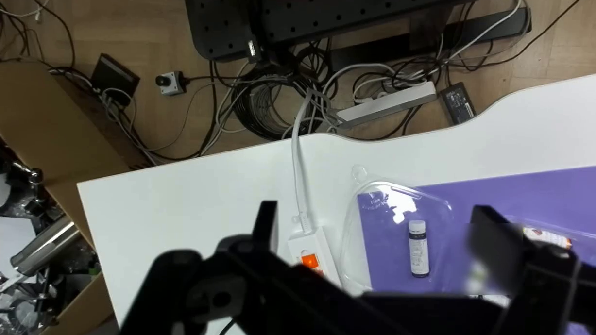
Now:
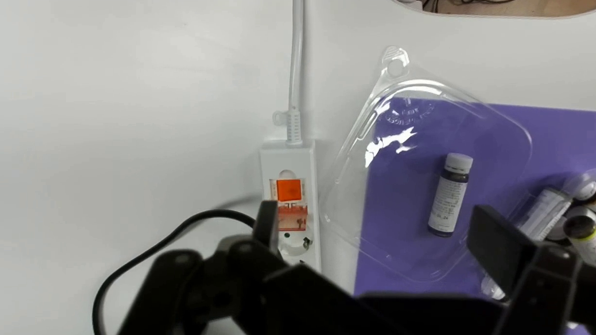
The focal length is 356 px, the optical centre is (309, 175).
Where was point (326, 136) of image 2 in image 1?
[329, 223]
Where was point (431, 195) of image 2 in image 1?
[407, 250]
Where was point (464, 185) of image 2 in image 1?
[423, 240]
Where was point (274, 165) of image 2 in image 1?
[297, 248]
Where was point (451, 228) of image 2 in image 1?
[425, 271]
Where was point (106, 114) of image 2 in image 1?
[207, 233]
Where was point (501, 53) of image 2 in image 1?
[421, 156]
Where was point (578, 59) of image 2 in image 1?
[472, 149]
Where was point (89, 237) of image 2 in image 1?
hidden
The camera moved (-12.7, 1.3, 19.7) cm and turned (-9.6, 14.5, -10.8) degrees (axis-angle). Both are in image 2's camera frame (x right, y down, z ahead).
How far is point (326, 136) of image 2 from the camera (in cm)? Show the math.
In image 1: (329, 223)
Lens distortion: small
Corrected for the turn = (329, 223) rotated by (9.6, -14.5, 10.8) degrees = (235, 158)
Parallax in x = 235 - 326 = -91 px
Pixels from centre = 235 - 309 = -74 px
Depth = (focal length · move right - pixels from centre · move ahead) / parallax = (356 · (-12.7) - (-74) · 19.7) / (-91) = (-4521.2 - (-1457.8)) / (-91) = -3063.4 / (-91) = 33.7 cm
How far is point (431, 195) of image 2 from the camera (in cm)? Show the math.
In image 1: (407, 250)
Lens distortion: small
Corrected for the turn = (407, 250) rotated by (9.6, -14.5, 10.8) degrees = (304, 196)
Parallax in x = 304 - 431 = -127 px
Pixels from centre = 304 - 309 = -5 px
Depth = (focal length · move right - pixels from centre · move ahead) / parallax = (356 · (-12.7) - (-5) · 19.7) / (-127) = (-4521.2 - (-98.5)) / (-127) = -4422.7 / (-127) = 34.8 cm
